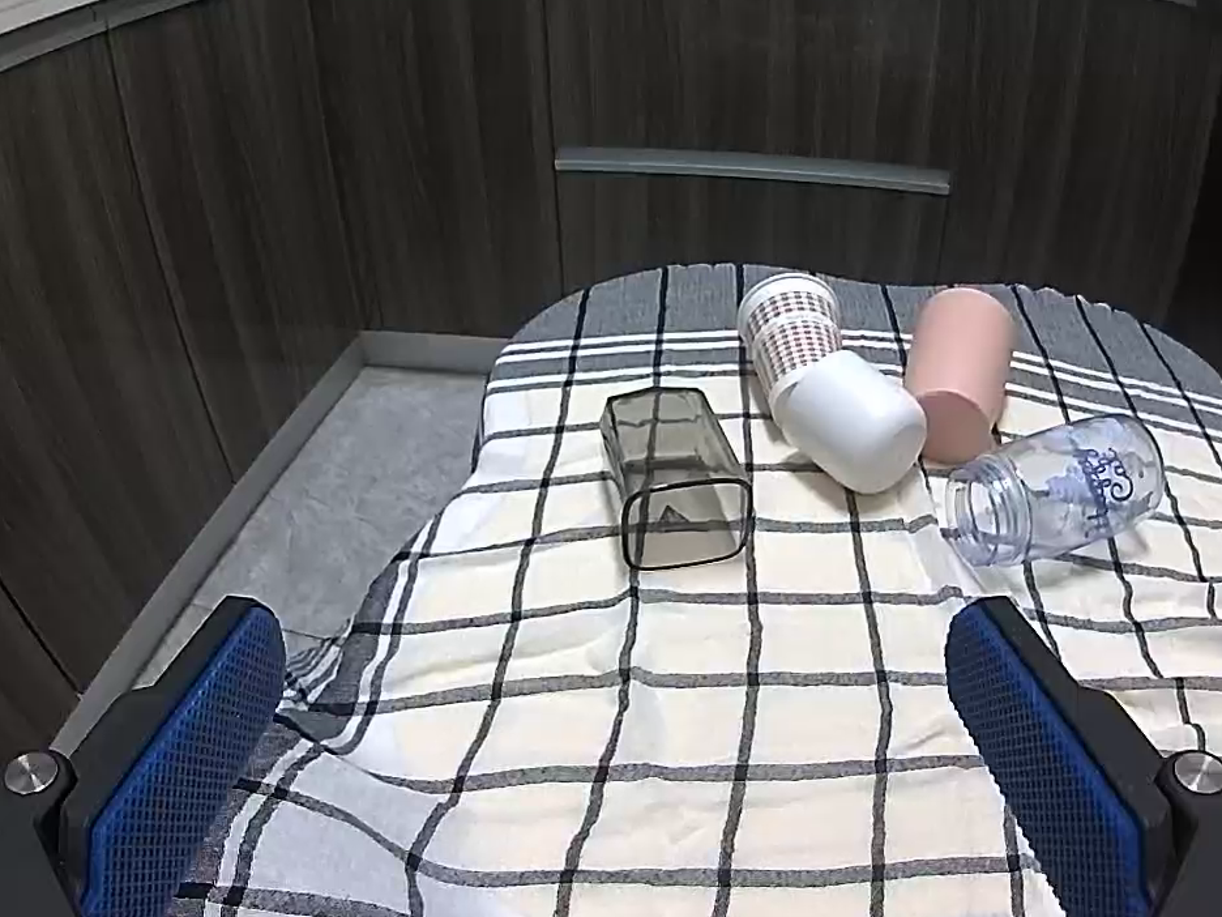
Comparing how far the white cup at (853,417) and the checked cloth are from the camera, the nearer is the checked cloth.
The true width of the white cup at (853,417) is 86 mm.
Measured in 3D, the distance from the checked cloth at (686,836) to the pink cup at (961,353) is 334 mm.
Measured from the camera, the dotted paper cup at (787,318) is 517 mm away.
